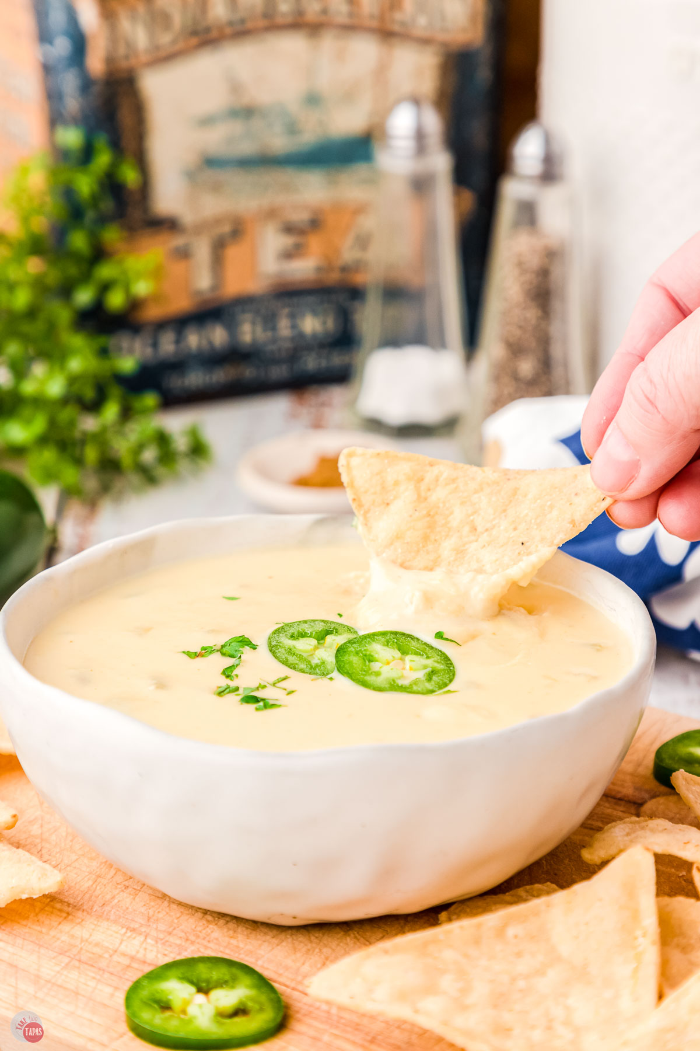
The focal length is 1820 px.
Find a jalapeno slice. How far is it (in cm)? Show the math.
Location: (395, 663)
Endpoints: (336, 654), (454, 672)
Size in pixels = sqrt((454 - 336)**2 + (672 - 654)**2) = 119 px
Physical size ~ 2.6 cm
Depth = focal length * physical size / size in pixels = 1820 * 2.6 / 119 = 39.8 cm
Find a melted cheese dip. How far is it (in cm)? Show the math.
Location: (335, 709)
Endpoints: (32, 646), (629, 667)
Size in pixels = sqrt((629 - 32)**2 + (667 - 646)**2) = 597 px
Physical size ~ 13.6 cm
Depth = focal length * physical size / size in pixels = 1820 * 13.6 / 597 = 41.5 cm
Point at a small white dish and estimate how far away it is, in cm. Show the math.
Location: (297, 462)
Endpoints: (240, 487), (394, 442)
Size in pixels = sqrt((394 - 240)**2 + (487 - 442)**2) = 160 px
Physical size ~ 6.1 cm
Depth = focal length * physical size / size in pixels = 1820 * 6.1 / 160 = 69.4 cm
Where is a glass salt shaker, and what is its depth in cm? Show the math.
Location: (412, 288)
Endpoints: (406, 436), (416, 102)
Size in pixels = sqrt((416 - 406)**2 + (436 - 102)**2) = 334 px
Physical size ~ 14.1 cm
Depth = focal length * physical size / size in pixels = 1820 * 14.1 / 334 = 76.8 cm
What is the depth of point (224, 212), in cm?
77.9
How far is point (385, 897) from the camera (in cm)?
38.0
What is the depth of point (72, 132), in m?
0.708
